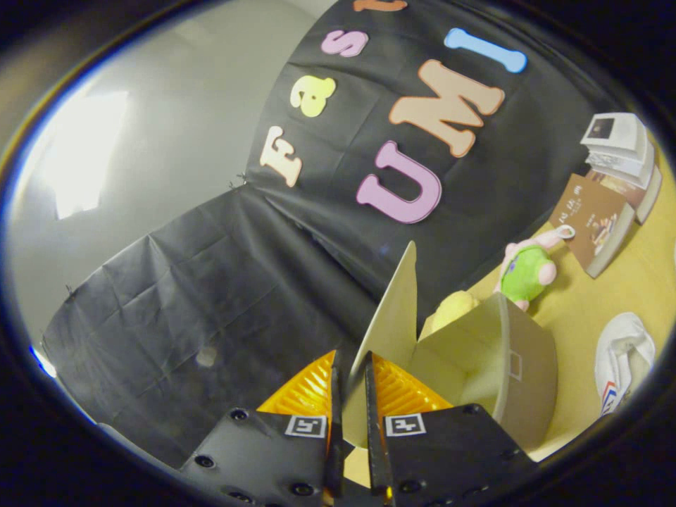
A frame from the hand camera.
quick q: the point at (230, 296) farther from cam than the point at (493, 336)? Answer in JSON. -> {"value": true}
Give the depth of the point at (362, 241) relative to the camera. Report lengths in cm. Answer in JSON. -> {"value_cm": 111.6}
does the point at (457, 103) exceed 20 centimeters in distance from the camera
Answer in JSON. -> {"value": true}
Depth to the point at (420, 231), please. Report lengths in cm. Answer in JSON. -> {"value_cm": 92.3}
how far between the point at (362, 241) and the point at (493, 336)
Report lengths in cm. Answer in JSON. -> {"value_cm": 86.1}
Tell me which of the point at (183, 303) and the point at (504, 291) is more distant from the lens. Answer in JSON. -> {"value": "point at (183, 303)"}
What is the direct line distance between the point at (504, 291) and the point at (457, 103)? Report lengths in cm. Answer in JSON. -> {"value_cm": 70.3}
